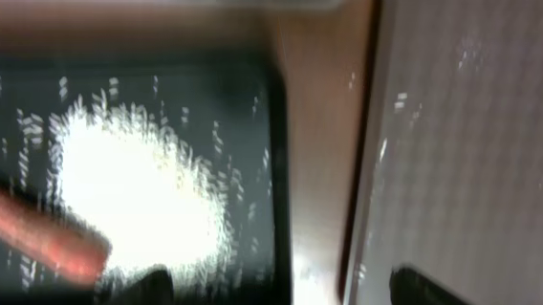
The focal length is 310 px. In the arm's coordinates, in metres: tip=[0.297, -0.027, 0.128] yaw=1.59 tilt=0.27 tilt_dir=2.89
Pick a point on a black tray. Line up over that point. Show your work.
Black tray: at (212, 81)
Where the gripper would land: (264, 183)
Error right in the image ≈ -0.036 m
Error up in the image ≈ 0.071 m
Image right, in the arm's axes = (cos(yaw), sin(yaw)) = (cos(1.59), sin(1.59)) = (-0.019, 1.000)
Image up, in the arm's axes = (-sin(yaw), cos(yaw)) = (-1.000, -0.019)
Move = error right × image right + error up × image up = -0.036 × (-0.019, 1.000) + 0.071 × (-1.000, -0.019) = (-0.070, -0.037) m
New position = tip + move = (0.297, -0.027) + (-0.070, -0.037) = (0.227, -0.064) m
Distance to move = √((-0.070)² + (-0.037)²) = 0.079 m
Already lined up (within 0.02 m)? 0.079 ≥ 0.02, so no
